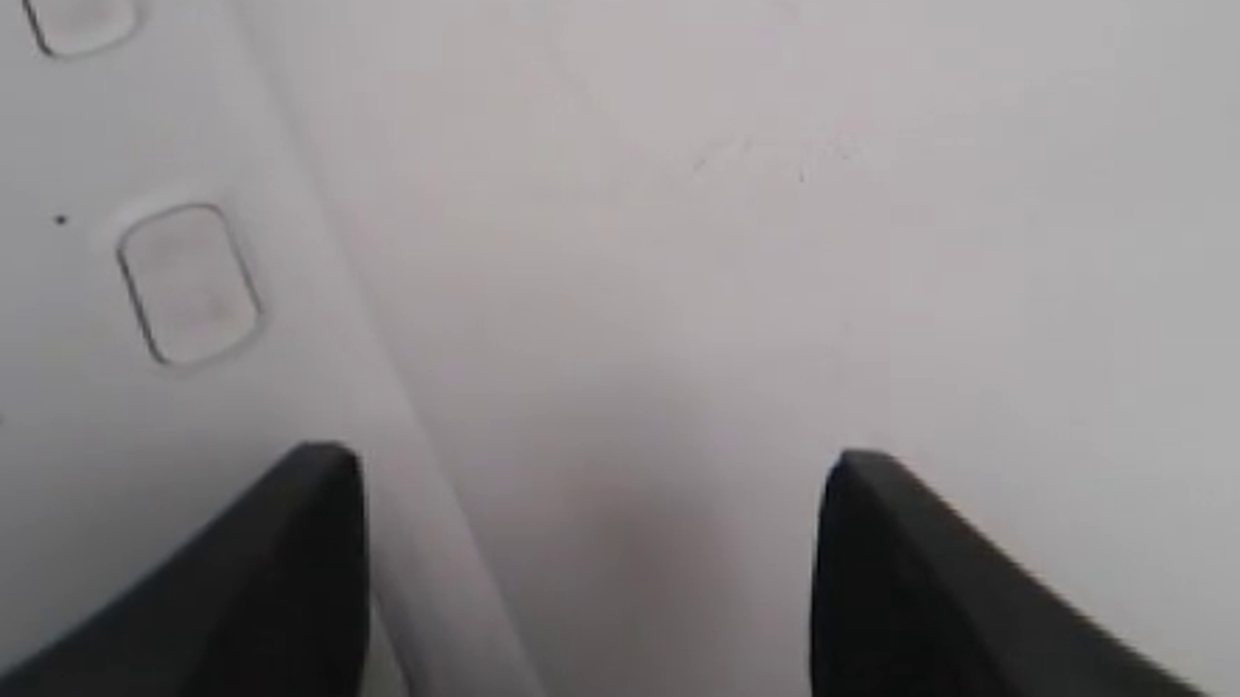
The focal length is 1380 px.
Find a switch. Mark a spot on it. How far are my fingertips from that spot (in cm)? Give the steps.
Where the fingertips would meet: at (592, 621), depth ≈ 12.0 cm
Switch: at (180, 264), depth ≈ 14.0 cm
Forward = object depth − fingertip depth = 14.0 − 12.0 = 2.0 cm
Right of the fingertips ≈ -4.1 cm
Down from the fingertips ≈ -3.1 cm
Distance = √(forward² + right² + down²) = √(2.0² + (-4.1)² + (-3.1)²) = 5.5 cm
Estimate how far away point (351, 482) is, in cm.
11.2
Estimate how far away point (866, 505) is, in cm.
10.5
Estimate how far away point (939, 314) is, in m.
0.169
